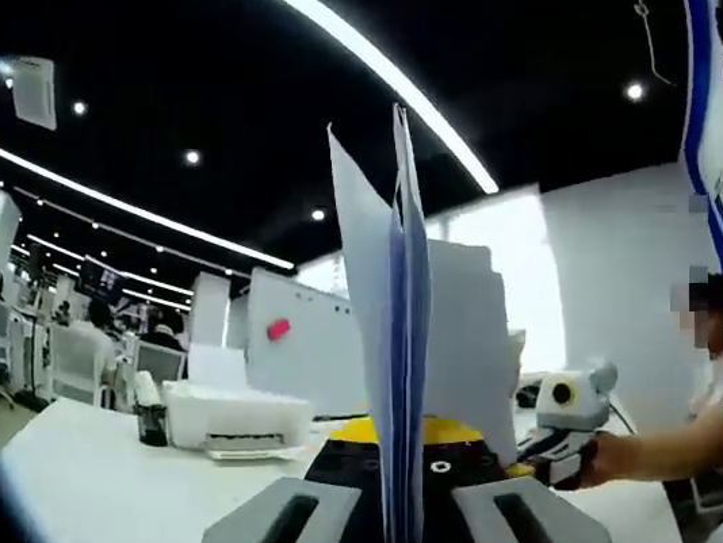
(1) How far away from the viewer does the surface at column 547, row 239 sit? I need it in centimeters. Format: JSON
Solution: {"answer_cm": 225.1}
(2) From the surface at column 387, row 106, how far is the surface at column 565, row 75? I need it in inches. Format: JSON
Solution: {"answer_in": 62.2}
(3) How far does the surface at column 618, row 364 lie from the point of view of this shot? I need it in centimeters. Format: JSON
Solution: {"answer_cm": 150.5}
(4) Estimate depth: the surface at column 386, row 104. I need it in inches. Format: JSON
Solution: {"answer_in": 85.4}
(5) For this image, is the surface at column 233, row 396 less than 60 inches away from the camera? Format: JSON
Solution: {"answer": true}
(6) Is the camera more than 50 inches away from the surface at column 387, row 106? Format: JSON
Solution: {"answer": true}
